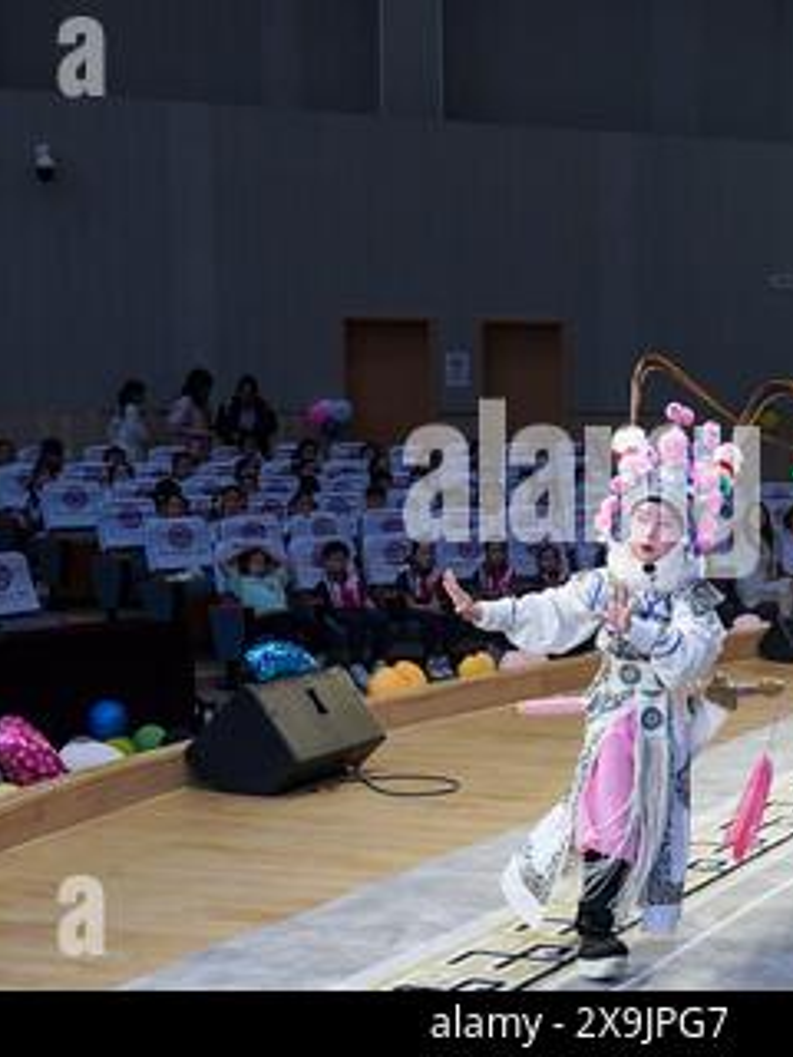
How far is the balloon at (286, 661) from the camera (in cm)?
728.1
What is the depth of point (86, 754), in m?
7.375
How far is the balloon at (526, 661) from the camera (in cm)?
937.5
